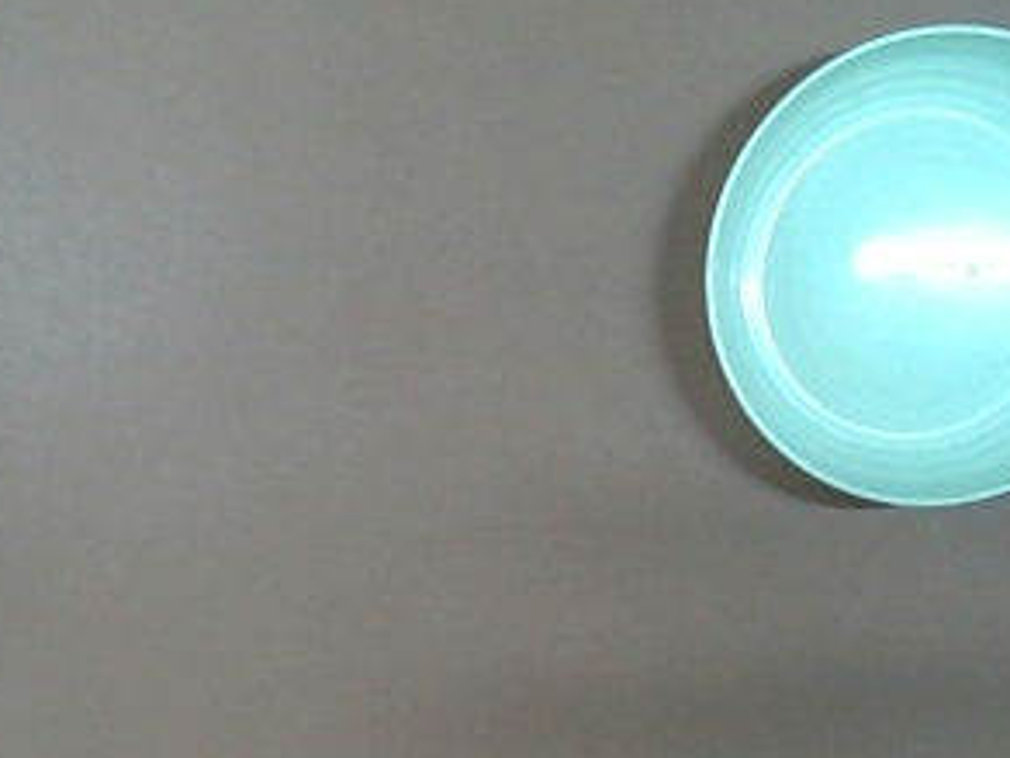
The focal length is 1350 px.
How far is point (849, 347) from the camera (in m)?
0.585
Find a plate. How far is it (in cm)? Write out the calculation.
Pixel: (942, 240)
Edge pixels: (940, 25), (940, 503)
Size in pixels = 503 − 25 = 478 px
Real size ≈ 19.8 cm
Distance from the camera = focal length × real size / size in pixels = 1350 × 19.8 / 478 = 55.9 cm
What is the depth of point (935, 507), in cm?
59.9
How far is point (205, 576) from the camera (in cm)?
60.8
